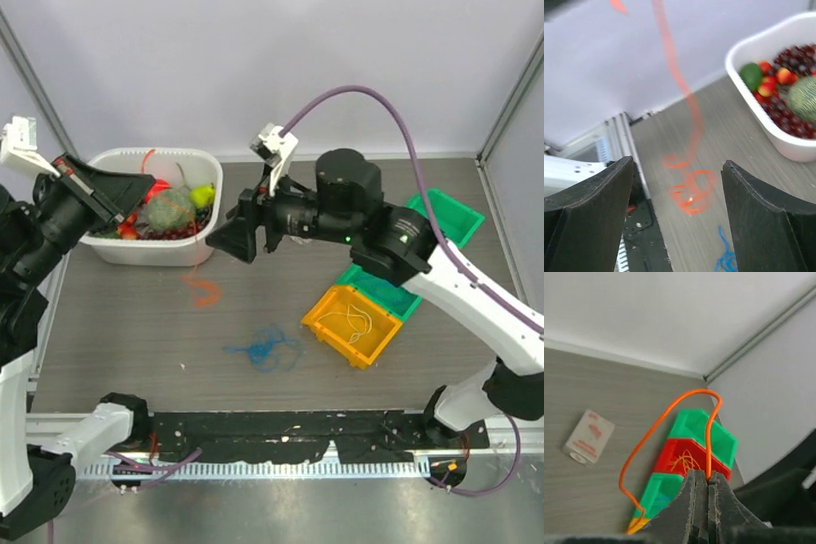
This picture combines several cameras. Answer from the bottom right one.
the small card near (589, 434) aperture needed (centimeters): 7
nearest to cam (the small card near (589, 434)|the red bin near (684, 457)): small card
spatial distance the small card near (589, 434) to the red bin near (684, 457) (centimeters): 25
